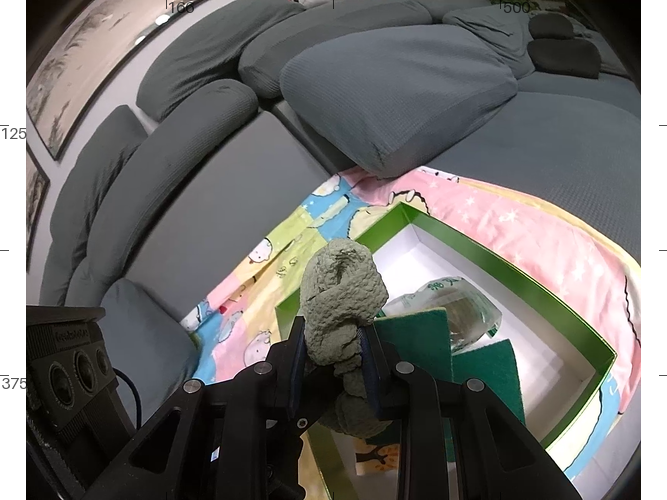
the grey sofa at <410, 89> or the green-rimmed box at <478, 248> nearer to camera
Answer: The green-rimmed box.
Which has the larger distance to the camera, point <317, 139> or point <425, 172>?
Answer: Point <317, 139>.
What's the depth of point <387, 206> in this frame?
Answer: 45.1 cm.
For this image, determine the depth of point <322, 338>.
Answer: 9.9 cm.
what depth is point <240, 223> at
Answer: 57.3 cm.
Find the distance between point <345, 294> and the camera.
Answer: 9.8 cm.
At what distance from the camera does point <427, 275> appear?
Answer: 26.6 cm.
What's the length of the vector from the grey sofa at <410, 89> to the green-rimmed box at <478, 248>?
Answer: 36.5 cm.
